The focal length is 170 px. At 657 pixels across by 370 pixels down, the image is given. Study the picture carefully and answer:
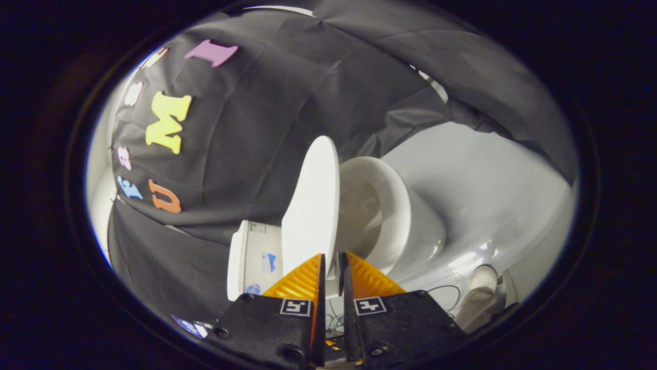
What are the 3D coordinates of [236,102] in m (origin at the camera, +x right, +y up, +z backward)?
(-0.491, 0.498, -0.624)

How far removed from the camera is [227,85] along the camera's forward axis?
0.528 m

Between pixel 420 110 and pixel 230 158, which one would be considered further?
pixel 230 158

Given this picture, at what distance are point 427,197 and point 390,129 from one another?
1.666 feet

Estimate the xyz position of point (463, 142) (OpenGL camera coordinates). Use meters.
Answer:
(0.571, 0.229, -0.528)

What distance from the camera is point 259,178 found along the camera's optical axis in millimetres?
1007

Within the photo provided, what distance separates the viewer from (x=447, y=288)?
14.11 inches

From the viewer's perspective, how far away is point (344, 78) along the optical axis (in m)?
0.651

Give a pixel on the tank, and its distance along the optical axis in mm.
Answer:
(255, 259), 459 mm

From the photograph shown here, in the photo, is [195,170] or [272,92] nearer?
[272,92]

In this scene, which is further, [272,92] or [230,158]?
[230,158]

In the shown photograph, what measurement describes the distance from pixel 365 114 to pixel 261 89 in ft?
1.940

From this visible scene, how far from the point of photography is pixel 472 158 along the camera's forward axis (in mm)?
474

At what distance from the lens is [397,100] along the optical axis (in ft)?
2.309

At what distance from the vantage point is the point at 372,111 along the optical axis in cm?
81.6

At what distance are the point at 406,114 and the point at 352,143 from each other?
404 millimetres

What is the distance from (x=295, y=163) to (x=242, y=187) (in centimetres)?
42.2

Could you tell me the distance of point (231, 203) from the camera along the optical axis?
3.476 ft

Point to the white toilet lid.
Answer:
(312,205)
